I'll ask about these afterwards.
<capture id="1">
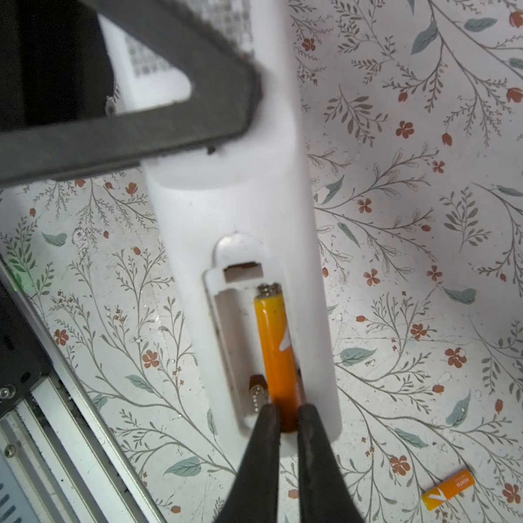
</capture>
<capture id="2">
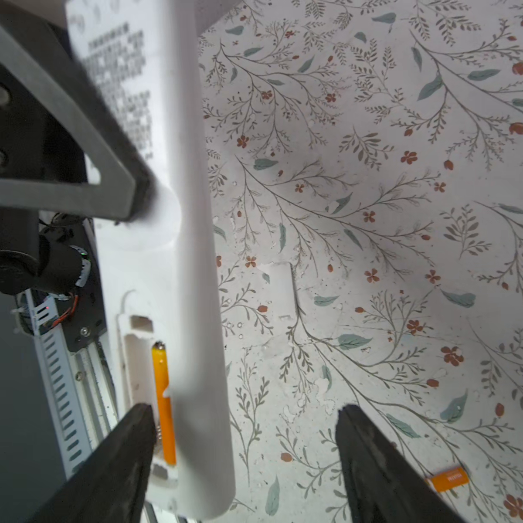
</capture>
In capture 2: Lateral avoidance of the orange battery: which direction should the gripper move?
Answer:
right
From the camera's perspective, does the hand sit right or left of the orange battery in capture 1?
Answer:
left
